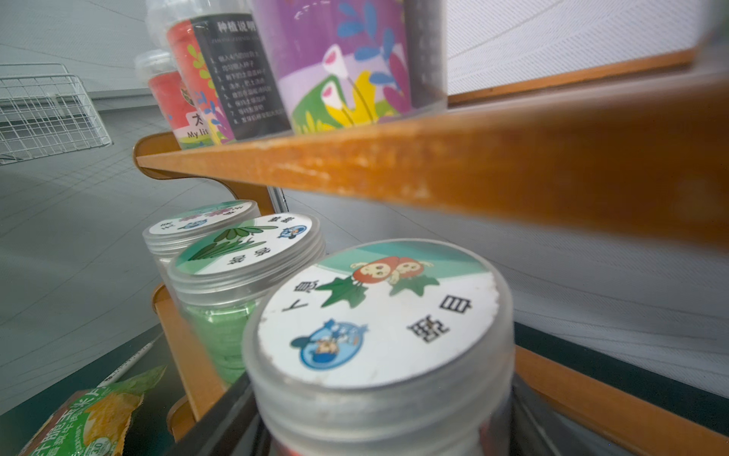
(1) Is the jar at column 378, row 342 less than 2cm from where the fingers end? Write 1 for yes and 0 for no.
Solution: 0
